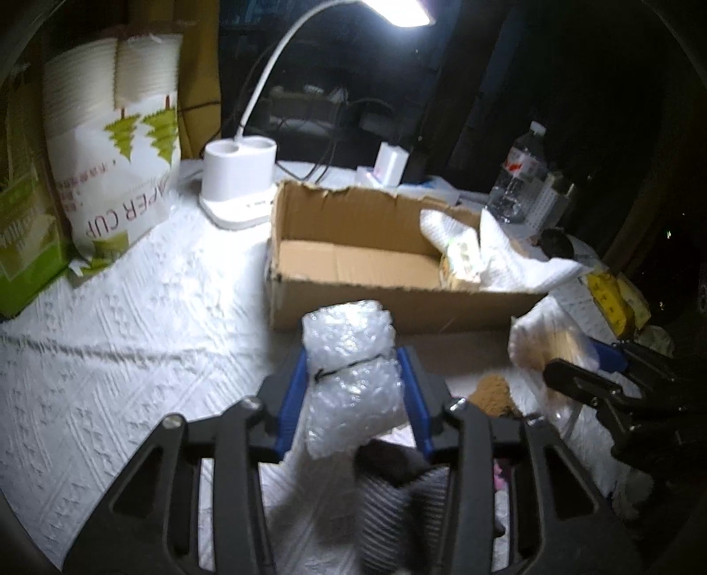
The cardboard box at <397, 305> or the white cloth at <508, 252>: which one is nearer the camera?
the cardboard box

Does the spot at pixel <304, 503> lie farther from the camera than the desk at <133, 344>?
no

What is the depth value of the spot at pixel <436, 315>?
approximately 20.2 cm

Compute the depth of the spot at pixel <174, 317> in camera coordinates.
approximately 17.7 cm

